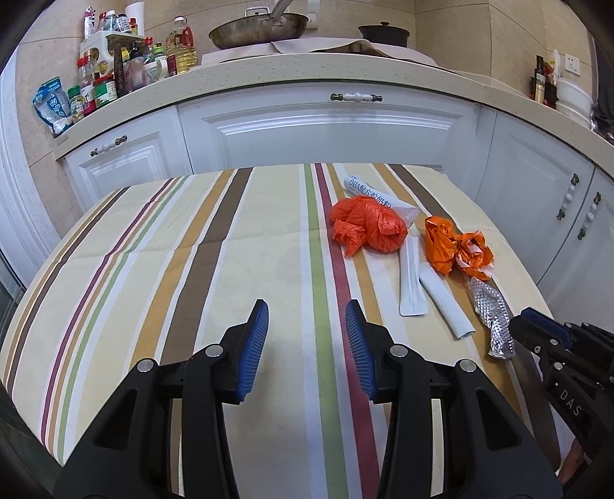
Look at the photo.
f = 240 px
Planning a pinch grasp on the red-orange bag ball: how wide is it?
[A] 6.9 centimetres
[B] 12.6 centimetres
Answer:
A
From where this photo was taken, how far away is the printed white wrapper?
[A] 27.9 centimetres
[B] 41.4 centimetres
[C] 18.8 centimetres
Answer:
A
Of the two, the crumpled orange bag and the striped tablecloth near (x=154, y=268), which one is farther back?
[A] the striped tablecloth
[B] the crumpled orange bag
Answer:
A
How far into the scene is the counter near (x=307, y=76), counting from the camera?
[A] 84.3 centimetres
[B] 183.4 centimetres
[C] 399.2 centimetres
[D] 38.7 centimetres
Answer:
D
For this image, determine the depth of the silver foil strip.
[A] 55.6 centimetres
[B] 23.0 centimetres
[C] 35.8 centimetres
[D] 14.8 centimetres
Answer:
D
